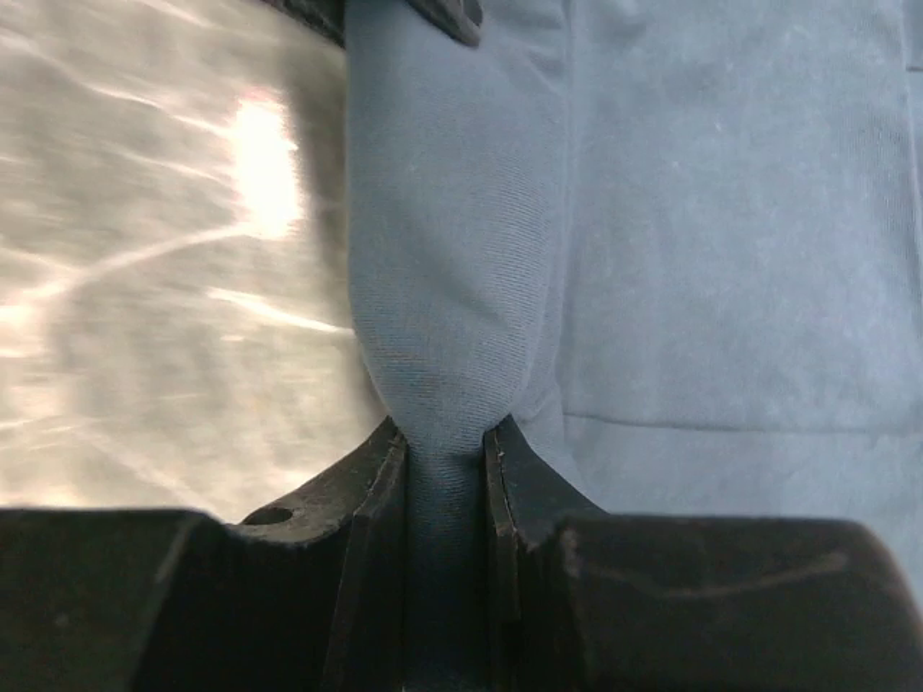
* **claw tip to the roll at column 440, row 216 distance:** 5.6 centimeters
